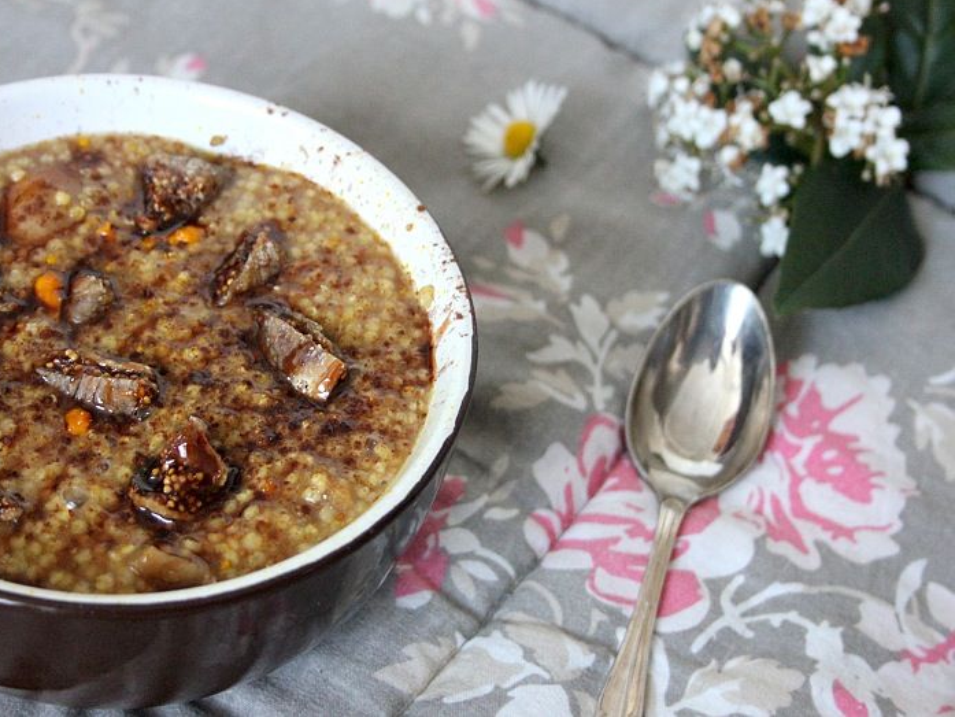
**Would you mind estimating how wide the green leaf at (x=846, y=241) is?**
3.7 cm

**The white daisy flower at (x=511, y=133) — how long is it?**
2.9 cm

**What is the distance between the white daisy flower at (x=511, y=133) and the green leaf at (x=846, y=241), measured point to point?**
8.5 cm

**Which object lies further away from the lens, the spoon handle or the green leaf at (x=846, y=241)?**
The green leaf

